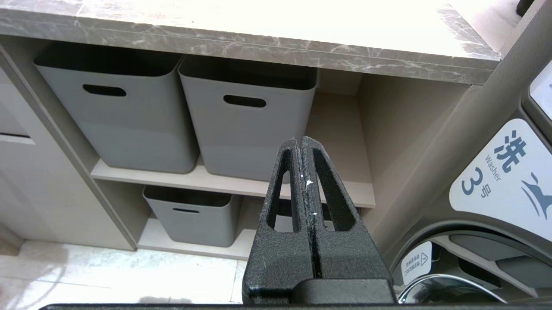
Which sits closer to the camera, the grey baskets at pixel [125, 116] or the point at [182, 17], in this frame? The point at [182, 17].
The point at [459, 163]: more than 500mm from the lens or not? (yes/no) No.
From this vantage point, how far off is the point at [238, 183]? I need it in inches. About 28.1in.
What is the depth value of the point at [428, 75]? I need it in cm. About 37.0cm.
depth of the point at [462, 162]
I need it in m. About 0.394m.
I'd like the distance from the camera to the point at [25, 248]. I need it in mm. About 1015mm.
